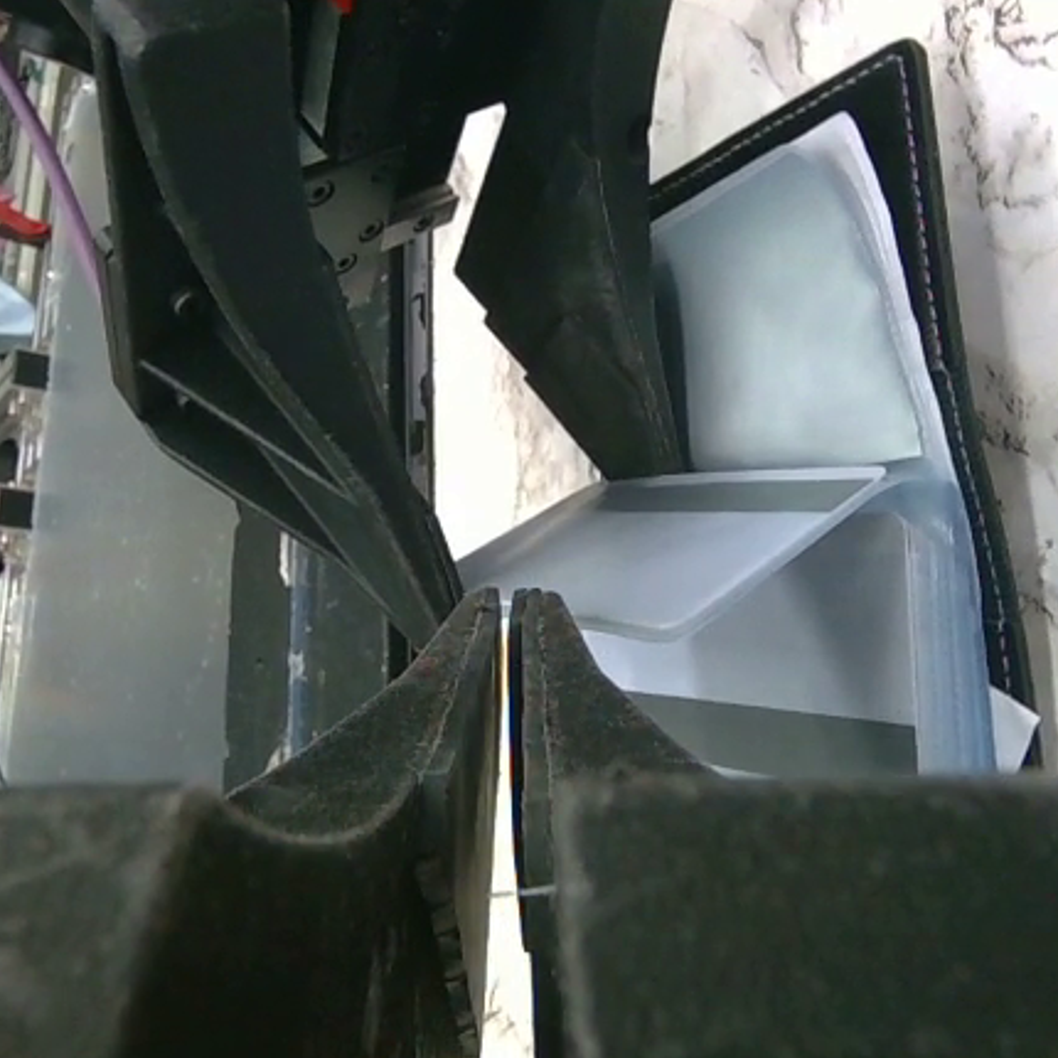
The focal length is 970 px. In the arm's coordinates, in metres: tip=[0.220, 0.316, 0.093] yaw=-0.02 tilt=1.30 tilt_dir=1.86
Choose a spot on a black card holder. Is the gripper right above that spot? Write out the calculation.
Black card holder: at (884, 92)
Where the gripper would land: (795, 649)
Error right in the picture ≈ 0.045 m
Error up in the picture ≈ 0.098 m
Picture right, in the arm's axes = (cos(yaw), sin(yaw)) = (cos(-0.02), sin(-0.02)) = (1.000, -0.020)
Picture up, in the arm's axes = (-sin(yaw), cos(yaw)) = (0.020, 1.000)
Move = error right × picture right + error up × picture up = 0.045 × (1.000, -0.020) + 0.098 × (0.020, 1.000) = (0.047, 0.097) m
Goal = tip + move = (0.220, 0.316) + (0.047, 0.097) = (0.267, 0.413) m
Length of the move = √(0.047² + 0.097²) = 0.108 m
Lined up (within 0.02 m)? 0.108 ≥ 0.02, so no
